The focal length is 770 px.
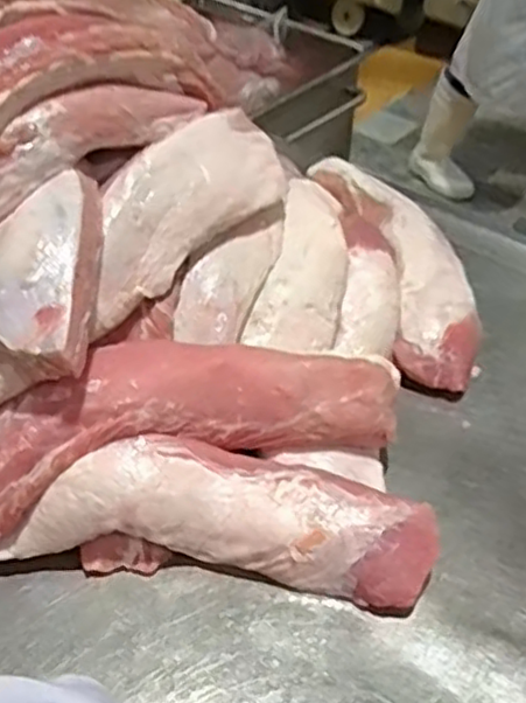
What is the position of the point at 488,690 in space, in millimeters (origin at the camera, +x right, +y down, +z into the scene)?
(211, 317, 704)

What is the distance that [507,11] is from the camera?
2300 millimetres

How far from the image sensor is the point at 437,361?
3.226ft

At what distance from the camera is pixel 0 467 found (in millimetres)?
740

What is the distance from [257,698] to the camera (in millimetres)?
690

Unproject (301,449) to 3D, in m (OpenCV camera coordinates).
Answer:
(0.042, 0.109, 0.853)

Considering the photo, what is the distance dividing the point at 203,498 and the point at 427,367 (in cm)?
35.7

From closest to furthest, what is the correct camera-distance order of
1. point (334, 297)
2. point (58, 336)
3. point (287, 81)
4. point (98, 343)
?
point (58, 336), point (98, 343), point (334, 297), point (287, 81)

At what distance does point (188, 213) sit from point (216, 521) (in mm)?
339

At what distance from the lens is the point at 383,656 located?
727mm

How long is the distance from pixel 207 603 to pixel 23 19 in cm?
63.8

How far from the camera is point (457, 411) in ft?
3.20

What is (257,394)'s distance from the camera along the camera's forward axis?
828mm

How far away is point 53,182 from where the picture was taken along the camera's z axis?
0.81 metres

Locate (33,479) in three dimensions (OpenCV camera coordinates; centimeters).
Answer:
(-23.2, 12.9, 75.2)

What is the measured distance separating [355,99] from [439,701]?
5.361 ft

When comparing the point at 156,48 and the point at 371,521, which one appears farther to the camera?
the point at 156,48

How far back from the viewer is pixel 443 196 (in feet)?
8.74

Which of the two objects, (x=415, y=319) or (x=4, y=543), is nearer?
(x=4, y=543)

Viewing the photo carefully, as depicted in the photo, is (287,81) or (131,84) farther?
(287,81)

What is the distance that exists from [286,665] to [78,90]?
63.2 cm

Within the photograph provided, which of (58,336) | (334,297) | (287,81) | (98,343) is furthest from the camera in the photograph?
(287,81)

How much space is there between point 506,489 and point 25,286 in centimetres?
57.2
